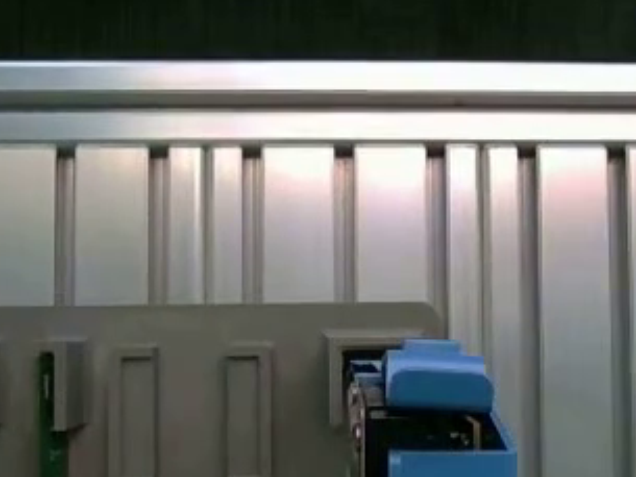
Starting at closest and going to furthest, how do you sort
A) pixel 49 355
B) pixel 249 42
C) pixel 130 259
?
pixel 49 355 < pixel 130 259 < pixel 249 42

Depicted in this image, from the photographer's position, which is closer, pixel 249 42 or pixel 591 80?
pixel 591 80

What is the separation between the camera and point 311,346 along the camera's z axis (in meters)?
0.340

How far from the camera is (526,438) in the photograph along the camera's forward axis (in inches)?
13.55

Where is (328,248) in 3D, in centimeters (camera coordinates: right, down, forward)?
(0.5, 0.5, 35.3)

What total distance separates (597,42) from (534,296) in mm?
943

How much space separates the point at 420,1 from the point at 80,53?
48.7cm

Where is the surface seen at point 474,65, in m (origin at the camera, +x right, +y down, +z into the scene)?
(0.068, -0.074, 0.359)

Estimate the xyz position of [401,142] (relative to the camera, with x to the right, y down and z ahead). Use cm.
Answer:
(3.6, -4.1, 35.8)

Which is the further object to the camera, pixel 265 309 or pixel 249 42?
pixel 249 42

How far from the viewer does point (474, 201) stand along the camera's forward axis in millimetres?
355

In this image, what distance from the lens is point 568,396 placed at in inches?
13.57

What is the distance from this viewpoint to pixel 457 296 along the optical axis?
1.147 feet

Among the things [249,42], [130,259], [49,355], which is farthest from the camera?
[249,42]

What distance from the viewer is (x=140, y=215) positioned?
0.356m

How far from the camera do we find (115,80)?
1.185ft

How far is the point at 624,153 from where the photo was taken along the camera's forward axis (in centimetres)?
35.9

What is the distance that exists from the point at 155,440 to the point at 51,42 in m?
0.992

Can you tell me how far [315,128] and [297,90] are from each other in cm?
1.8

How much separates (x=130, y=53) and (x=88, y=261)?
90.5 cm

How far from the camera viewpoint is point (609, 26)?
46.87 inches

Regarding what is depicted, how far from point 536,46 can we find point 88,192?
0.962 meters

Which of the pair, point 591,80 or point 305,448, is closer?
point 305,448
